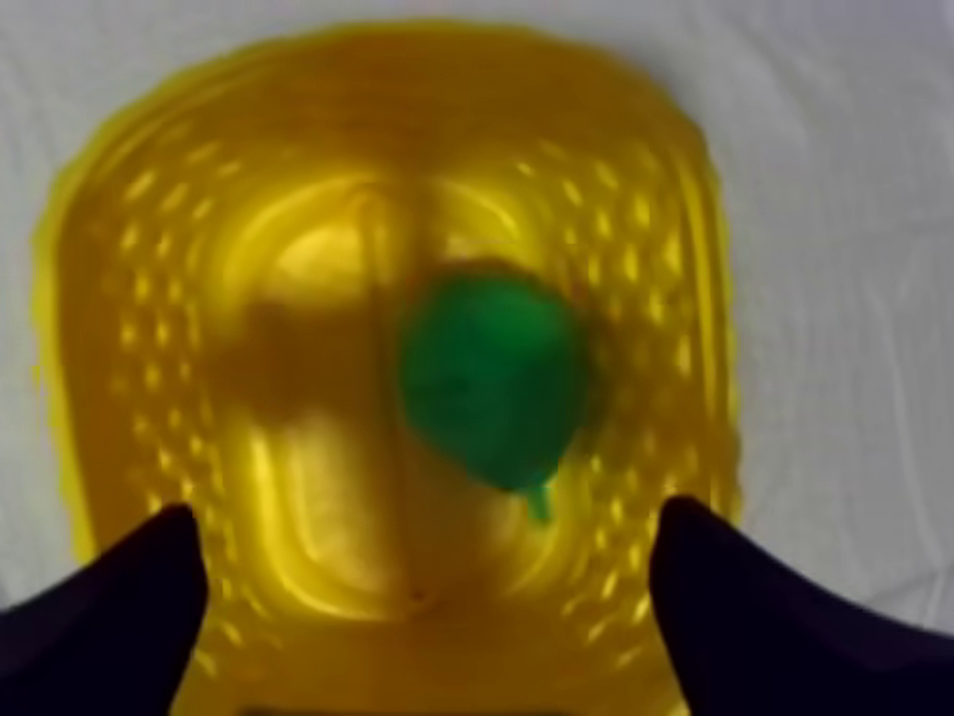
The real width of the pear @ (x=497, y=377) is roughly 7.4cm.
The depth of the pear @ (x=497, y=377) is 25.6cm.
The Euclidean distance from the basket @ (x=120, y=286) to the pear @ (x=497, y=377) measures 12.8cm.
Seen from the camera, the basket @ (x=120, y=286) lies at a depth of 20.2cm.
